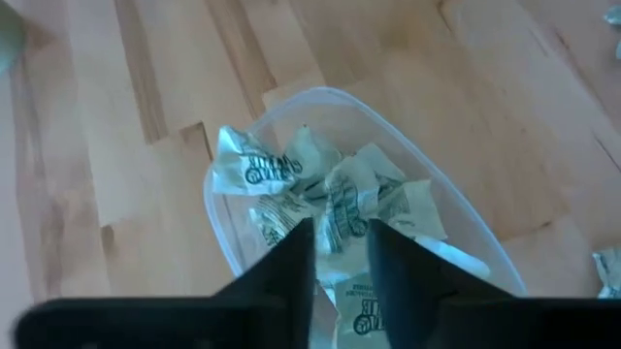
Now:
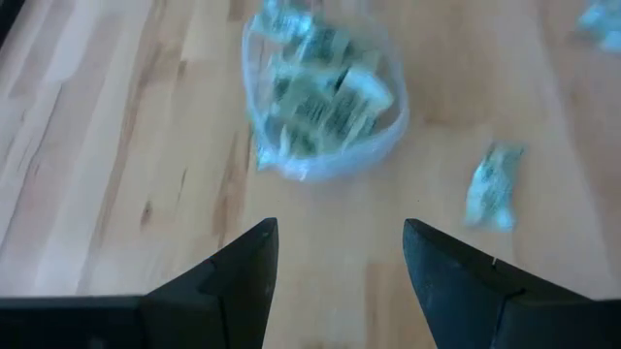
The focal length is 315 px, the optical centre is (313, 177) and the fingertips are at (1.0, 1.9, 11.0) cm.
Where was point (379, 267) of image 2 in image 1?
out of view
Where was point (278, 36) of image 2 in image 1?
[261, 186]
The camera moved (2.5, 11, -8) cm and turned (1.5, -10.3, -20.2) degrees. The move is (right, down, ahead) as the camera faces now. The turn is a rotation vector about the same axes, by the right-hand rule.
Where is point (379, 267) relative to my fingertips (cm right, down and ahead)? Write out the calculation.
In image 1: out of view, so can't triangulate
Depth by eye ≈ 19.5 cm
Right of the camera = (x − centre x) × depth / focal length = (379 − 313) × 19.5 / 315 = 4.1 cm
Down from the camera = (y − centre y) × depth / focal length = (267 − 177) × 19.5 / 315 = 5.6 cm
Offset = (right, down, depth) − fingertips = (4.1, 5.6, 19.5) − (1.0, 1.9, 11.0) = (3.1, 3.7, 8.5) cm
Is that point where the fingertips would close? no
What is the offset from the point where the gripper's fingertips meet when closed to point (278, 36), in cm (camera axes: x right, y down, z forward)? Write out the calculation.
In image 1: (261, 186)
Lens distortion: small
Corrected for the turn = (261, 186) rotated by (-1.5, 10.3, 20.2) degrees = (316, 185)
Parallax in y = 185 − 36 = 149 px
Pixels from centre = 185 − 177 = 8 px
Depth = (focal length × move down − pixels from centre × move ahead) / parallax = (315 × 11 − 8 × (-8)) / 149 = (3465 − (-64)) / 149 = 3529 / 149 = 23.7 cm
Right of the camera = (x − centre x) × depth / focal length = (278 − 313) × 23.7 / 315 = -2.6 cm
Down from the camera = (y − centre y) × depth / focal length = (36 − 177) × 23.7 / 315 = -10.6 cm
Offset = (right, down, depth) − fingertips = (-2.6, -10.6, 23.7) − (1.0, 1.9, 11.0) = (-3.6, -12.5, 12.7) cm
Is that point where the fingertips would close? no
